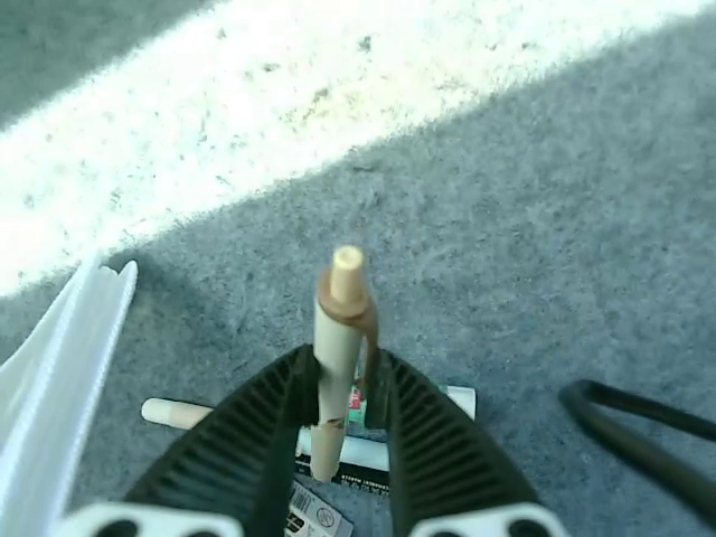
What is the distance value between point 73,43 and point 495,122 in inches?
6.88

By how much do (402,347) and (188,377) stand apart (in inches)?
4.17

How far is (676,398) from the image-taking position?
0.21m

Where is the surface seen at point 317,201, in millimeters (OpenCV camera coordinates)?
(-22, -28, 211)

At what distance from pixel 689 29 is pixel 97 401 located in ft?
0.99

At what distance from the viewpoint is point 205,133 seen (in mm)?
211

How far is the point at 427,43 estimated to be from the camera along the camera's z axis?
18.8 centimetres

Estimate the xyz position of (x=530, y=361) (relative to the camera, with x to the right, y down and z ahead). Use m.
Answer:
(0.068, 0.040, 0.216)

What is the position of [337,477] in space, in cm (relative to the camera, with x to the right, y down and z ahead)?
(-1.6, 9.8, 23.7)

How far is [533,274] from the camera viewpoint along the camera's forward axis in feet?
0.67

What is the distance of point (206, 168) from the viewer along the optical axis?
0.21m

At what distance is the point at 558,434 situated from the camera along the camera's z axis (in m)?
0.22

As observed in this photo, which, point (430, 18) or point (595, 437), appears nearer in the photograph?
point (430, 18)

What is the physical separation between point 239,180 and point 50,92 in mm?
90

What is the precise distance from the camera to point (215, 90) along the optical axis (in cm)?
20.5

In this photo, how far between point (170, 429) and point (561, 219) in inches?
8.25

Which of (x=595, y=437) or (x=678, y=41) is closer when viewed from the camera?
(x=678, y=41)

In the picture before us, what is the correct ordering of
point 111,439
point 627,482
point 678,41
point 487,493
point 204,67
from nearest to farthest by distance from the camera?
point 487,493
point 678,41
point 204,67
point 627,482
point 111,439

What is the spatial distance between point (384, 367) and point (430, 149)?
0.345 ft

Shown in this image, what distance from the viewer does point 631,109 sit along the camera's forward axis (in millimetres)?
183

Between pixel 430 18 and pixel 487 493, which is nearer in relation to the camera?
pixel 487 493

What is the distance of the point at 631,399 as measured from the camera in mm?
213

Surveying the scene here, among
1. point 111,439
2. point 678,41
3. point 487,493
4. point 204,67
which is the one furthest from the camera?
point 111,439
